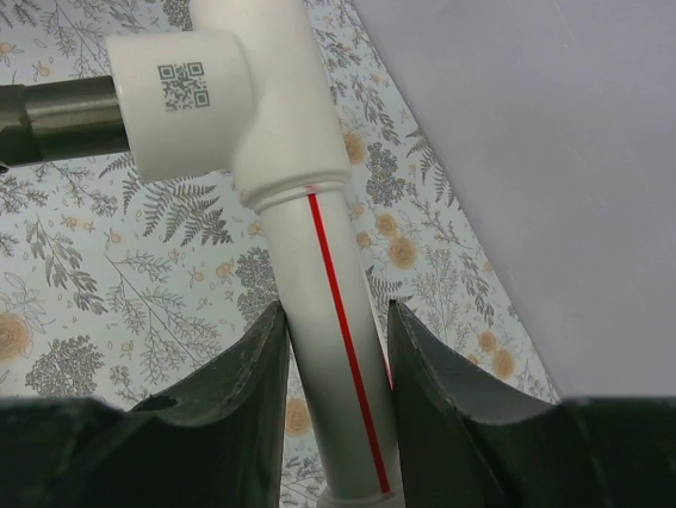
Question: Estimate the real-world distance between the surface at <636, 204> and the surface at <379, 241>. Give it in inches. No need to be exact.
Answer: 11in

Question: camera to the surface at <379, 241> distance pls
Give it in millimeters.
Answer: 585mm

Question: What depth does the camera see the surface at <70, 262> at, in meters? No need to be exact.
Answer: 0.45m

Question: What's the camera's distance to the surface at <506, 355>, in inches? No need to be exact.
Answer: 25in

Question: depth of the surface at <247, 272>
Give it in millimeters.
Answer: 513mm

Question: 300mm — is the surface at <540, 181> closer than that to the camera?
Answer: no

